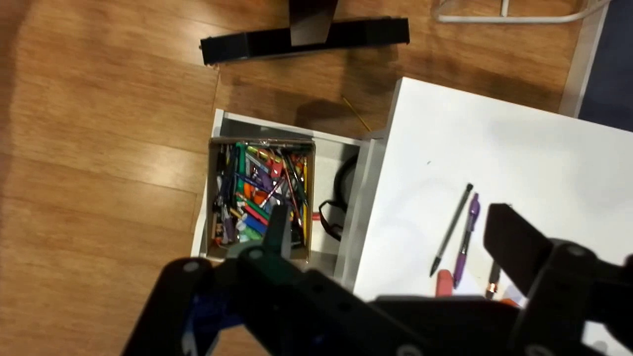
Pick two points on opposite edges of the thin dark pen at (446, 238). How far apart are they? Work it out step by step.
True span: about 14.7 cm
Endpoints: (430, 276), (470, 183)
Apparent span = sqrt((470 - 430)^2 + (276 - 183)^2) = 101 px
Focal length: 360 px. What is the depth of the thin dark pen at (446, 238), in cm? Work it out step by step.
Depth = focal length * true span / apparent span = 360 * 14.7 / 101 = 52.4 cm
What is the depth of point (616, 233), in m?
0.540
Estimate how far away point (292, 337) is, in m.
0.099
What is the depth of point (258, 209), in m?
0.738
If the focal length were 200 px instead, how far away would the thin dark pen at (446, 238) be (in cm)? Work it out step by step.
Depth = focal length * true span / apparent span = 200 * 14.7 / 101 = 29.1 cm
